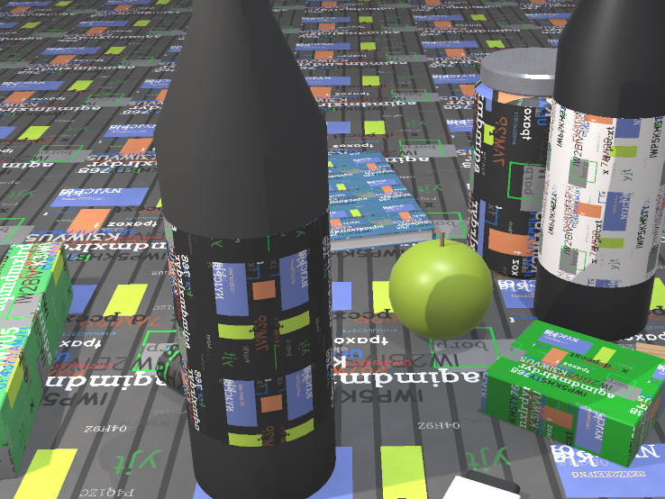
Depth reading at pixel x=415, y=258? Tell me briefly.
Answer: 54.9 centimeters or so.
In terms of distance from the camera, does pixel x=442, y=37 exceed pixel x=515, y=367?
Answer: yes
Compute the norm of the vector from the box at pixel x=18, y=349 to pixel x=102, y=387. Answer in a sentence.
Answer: They're about 6.2 centimeters apart.
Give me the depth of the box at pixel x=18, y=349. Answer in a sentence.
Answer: The box at pixel x=18, y=349 sits about 48.8 centimeters away.
